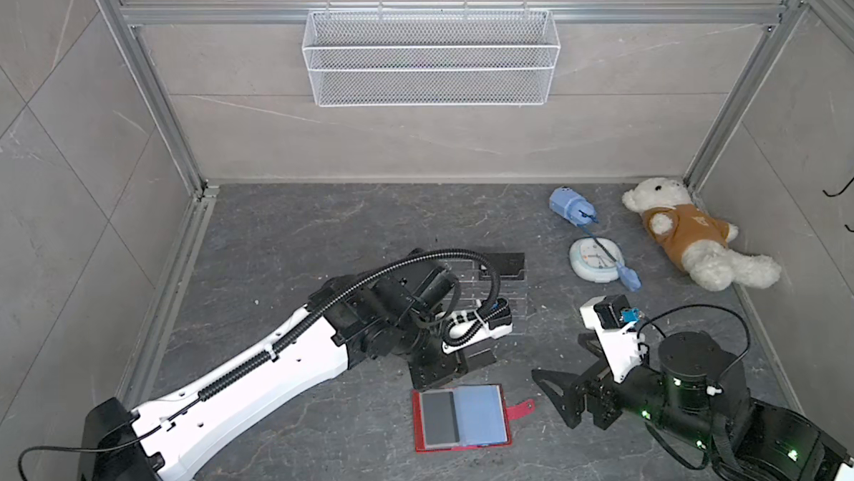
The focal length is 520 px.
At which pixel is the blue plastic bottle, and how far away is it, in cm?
(568, 202), 111.5 cm
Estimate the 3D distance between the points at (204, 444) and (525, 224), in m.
0.854
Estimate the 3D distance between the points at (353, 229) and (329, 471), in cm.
49.9
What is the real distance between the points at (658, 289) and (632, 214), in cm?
17.7
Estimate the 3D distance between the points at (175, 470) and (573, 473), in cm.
63.2
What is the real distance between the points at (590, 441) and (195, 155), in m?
1.032
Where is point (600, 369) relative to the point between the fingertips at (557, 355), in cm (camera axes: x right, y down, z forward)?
2.6, -0.6, -9.1
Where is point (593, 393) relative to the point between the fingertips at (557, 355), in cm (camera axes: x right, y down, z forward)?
1.5, 1.9, -10.1
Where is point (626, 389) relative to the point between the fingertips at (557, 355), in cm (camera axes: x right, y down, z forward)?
5.1, 1.4, -10.2
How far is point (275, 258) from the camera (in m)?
1.095
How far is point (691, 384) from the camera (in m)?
0.489
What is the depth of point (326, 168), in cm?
125.8
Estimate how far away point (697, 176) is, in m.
1.244
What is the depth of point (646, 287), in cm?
103.7
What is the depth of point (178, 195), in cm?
121.9
